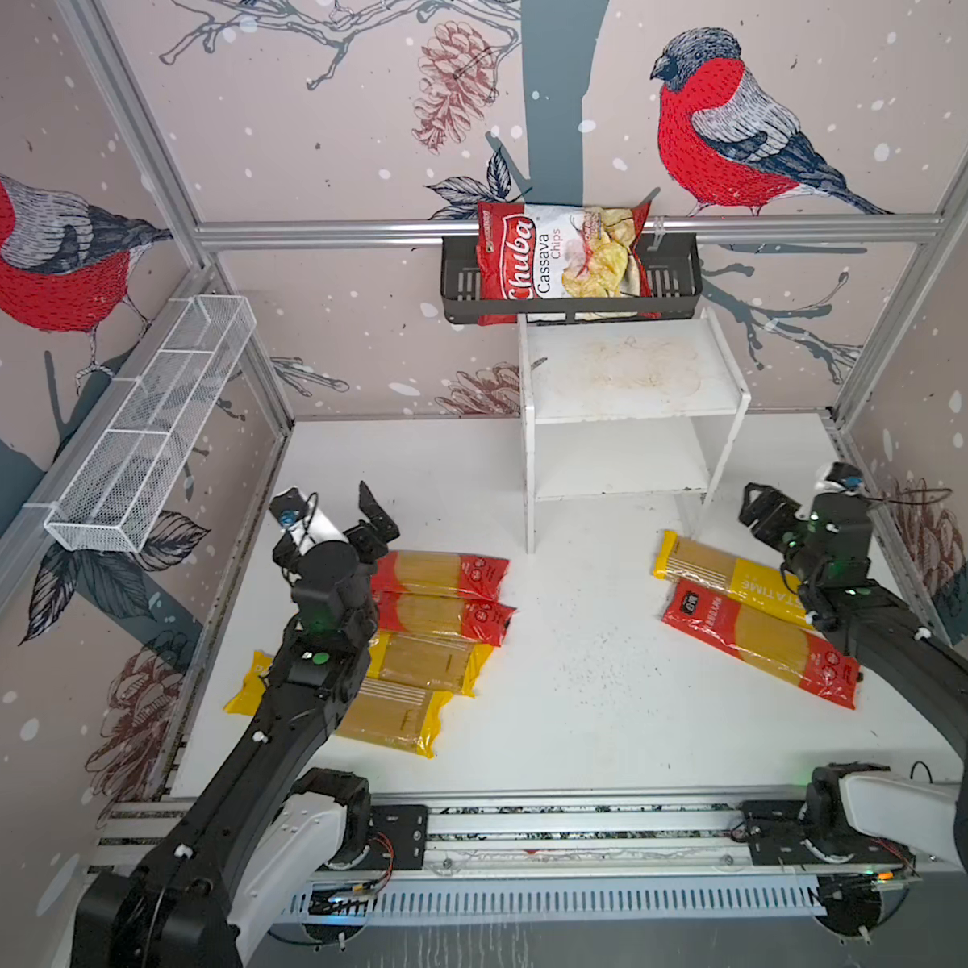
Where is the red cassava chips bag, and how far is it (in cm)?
(525, 250), 88.1 cm
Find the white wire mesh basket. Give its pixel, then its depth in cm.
(162, 410), 81.7 cm
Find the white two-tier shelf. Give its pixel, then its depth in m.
(645, 410), 0.782 m
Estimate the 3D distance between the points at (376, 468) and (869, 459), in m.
0.99
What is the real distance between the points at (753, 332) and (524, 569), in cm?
63.7
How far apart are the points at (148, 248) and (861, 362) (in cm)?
127.8
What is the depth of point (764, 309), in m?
1.10
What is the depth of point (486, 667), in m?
0.89
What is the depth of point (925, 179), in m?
0.91
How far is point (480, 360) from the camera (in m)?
1.18
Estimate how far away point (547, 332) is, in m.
0.89
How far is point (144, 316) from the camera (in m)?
0.86
